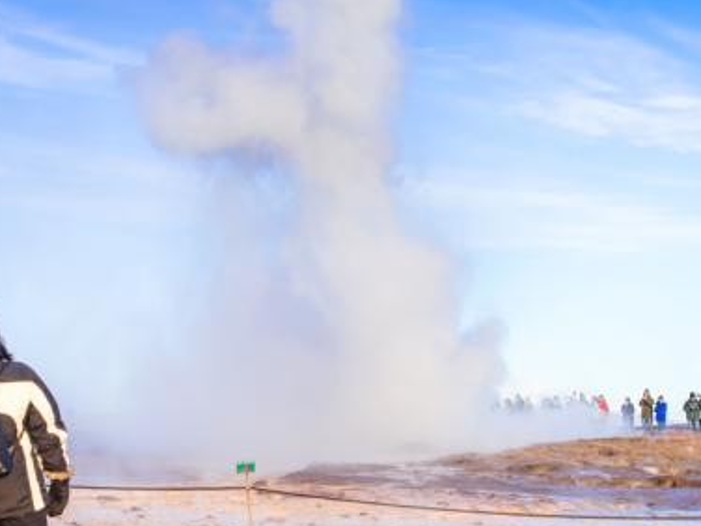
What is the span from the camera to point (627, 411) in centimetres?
6995

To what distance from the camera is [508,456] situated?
4100 centimetres

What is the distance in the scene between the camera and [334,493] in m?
27.3

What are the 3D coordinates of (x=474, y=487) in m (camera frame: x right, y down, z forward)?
(2.78, 5.07, 30.16)

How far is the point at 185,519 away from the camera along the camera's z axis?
20909 millimetres

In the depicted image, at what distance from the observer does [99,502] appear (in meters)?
24.6

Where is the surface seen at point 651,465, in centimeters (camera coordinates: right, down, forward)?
(855, 577, 3840)

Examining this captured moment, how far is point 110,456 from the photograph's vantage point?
47837mm

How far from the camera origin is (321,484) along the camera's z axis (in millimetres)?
30371

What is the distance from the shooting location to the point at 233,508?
77.1 ft

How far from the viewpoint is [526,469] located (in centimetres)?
3685

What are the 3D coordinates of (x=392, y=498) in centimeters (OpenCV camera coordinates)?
(82, 467, 2642)
